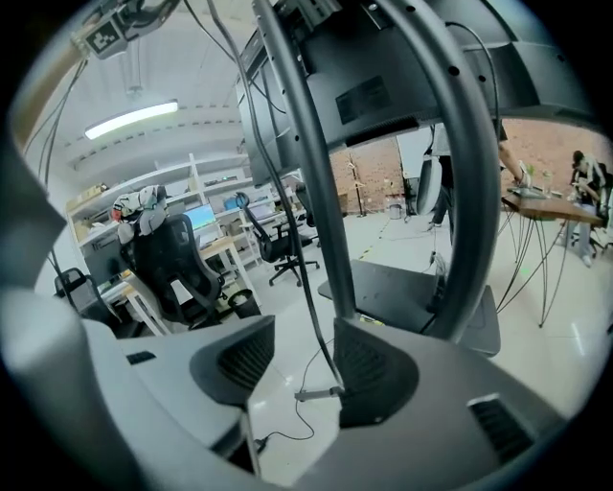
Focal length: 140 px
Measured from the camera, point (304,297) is 138cm away.
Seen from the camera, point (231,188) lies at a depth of 220cm.
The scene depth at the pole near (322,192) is 22cm.
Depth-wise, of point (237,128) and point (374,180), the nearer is point (237,128).
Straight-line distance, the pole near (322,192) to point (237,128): 351cm.
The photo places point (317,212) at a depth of 24cm.
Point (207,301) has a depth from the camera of 84cm.
